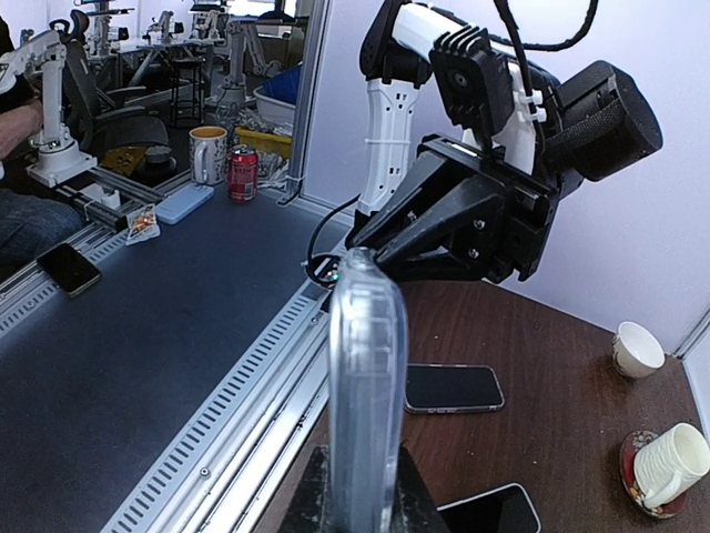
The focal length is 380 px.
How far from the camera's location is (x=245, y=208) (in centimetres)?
76.4

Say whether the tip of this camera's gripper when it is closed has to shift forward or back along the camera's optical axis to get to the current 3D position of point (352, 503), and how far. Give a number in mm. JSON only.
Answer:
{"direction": "back", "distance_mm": 34}

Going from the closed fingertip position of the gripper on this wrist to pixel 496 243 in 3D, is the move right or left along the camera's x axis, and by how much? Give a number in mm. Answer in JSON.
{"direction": "right", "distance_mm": 78}

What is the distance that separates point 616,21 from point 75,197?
3.595 feet

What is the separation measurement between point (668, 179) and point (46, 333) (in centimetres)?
107.6

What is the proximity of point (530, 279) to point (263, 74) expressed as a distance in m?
1.061

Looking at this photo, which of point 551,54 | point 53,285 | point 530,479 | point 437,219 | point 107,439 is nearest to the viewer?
point 437,219

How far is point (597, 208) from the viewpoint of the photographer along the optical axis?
2.028 feet

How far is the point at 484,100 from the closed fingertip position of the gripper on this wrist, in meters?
0.164

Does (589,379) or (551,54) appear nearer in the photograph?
(551,54)

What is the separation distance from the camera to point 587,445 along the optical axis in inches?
17.41

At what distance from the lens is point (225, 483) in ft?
1.101

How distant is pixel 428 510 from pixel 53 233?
0.806m

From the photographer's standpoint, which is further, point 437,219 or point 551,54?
point 551,54

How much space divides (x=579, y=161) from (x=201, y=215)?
0.683m

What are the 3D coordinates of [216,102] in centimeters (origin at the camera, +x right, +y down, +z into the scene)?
(-52.0, -58.2, 121.4)

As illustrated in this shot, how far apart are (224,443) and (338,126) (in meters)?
0.615

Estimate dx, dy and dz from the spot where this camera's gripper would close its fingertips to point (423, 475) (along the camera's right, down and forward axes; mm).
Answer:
(71, 191, 294)

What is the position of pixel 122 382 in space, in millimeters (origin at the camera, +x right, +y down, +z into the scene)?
(-300, 150, 394)

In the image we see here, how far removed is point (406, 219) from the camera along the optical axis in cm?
20.0

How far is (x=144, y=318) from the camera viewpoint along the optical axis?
1.585ft

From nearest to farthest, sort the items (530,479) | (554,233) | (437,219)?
(437,219)
(530,479)
(554,233)

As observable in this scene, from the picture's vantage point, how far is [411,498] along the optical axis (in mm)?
65

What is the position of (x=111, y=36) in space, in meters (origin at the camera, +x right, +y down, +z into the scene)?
(-2.179, -1.989, 2.376)

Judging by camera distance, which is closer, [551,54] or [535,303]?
[551,54]

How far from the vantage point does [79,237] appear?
1.917 ft

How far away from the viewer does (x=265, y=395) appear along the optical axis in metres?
0.437
